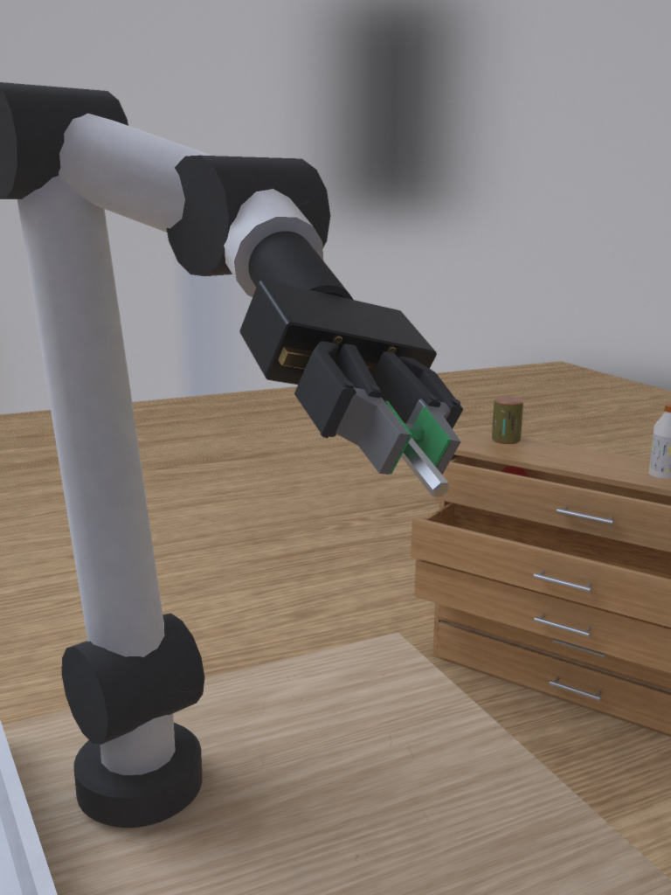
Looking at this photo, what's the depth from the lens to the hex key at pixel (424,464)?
Looks like 15.6 in.
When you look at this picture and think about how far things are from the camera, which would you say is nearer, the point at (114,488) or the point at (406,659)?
The point at (114,488) is closer to the camera.
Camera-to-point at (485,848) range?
About 26.2 in from the camera.
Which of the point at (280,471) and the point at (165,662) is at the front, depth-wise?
I'd say the point at (165,662).
